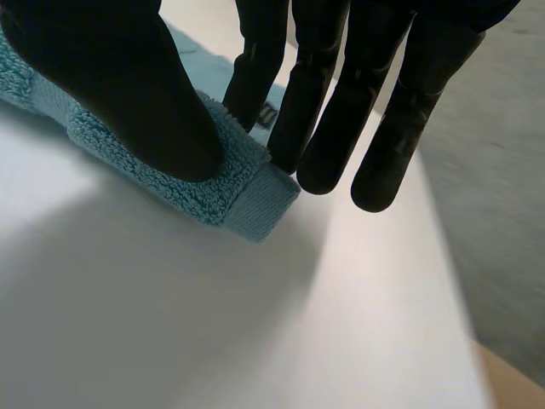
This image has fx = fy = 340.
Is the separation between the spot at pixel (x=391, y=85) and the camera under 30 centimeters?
Nope

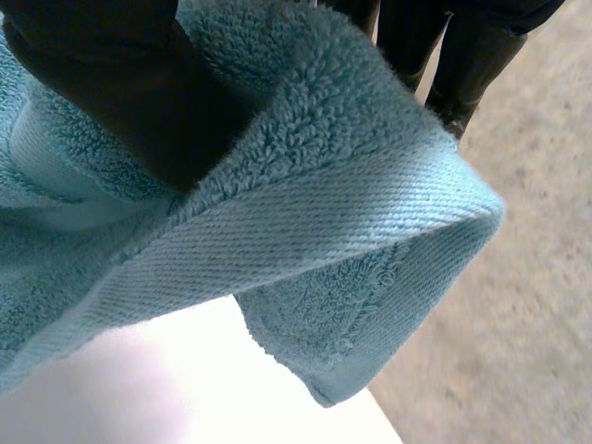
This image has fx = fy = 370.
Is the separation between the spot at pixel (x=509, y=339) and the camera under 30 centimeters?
Nope

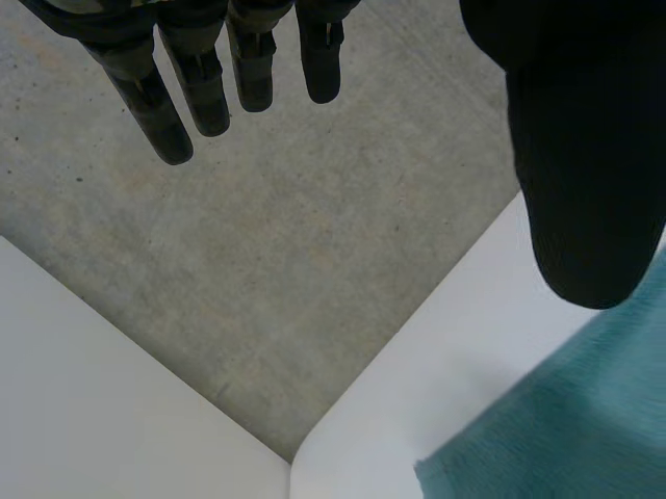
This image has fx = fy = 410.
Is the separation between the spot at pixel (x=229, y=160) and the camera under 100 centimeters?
Yep

